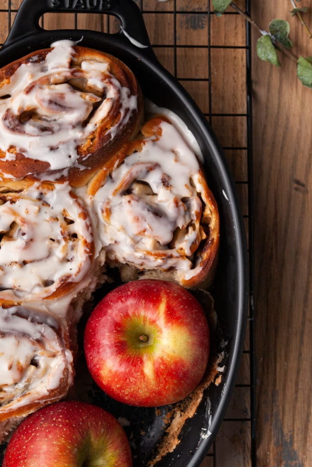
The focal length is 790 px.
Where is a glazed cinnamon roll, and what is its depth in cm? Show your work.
Pixel: (156, 210)
Opposite edges: (142, 127), (173, 279)
Span in the image = sqrt((173 - 142)**2 + (279 - 127)**2) = 155 px
Physical span ~ 9.3 cm
Depth = focal length * physical span / span in the image = 790 * 9.3 / 155 = 47.4 cm
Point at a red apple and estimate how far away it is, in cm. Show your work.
Pixel: (148, 343)
Opposite edges: (122, 402), (173, 283)
Span in the image = sqrt((173 - 122)**2 + (402 - 283)**2) = 129 px
Physical span ~ 7.5 cm
Depth = focal length * physical span / span in the image = 790 * 7.5 / 129 = 45.9 cm
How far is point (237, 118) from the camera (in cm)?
52.9
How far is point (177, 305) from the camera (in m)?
0.46
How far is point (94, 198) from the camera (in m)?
0.47
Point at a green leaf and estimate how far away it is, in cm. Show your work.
Pixel: (267, 50)
Opposite edges: (260, 37), (275, 65)
Span in the image = sqrt((275 - 260)**2 + (65 - 37)**2) = 32 px
Physical span ~ 2.1 cm
Depth = focal length * physical span / span in the image = 790 * 2.1 / 32 = 51.8 cm
